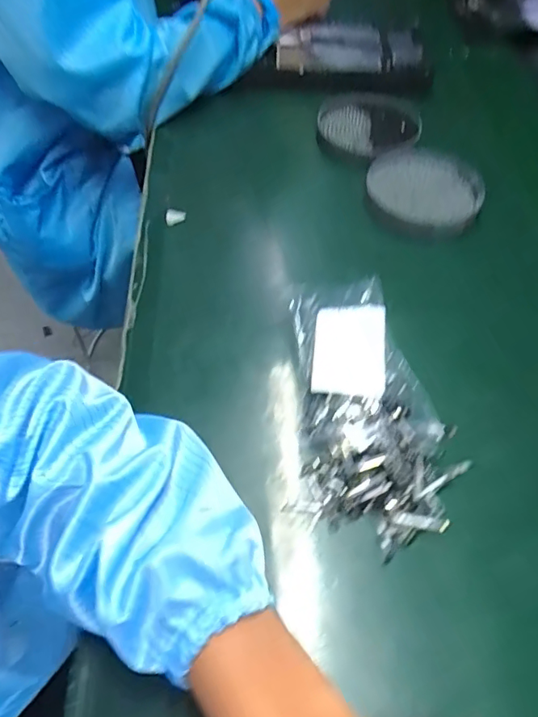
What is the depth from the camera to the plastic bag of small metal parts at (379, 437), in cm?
35.7
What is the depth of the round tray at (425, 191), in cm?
51.9
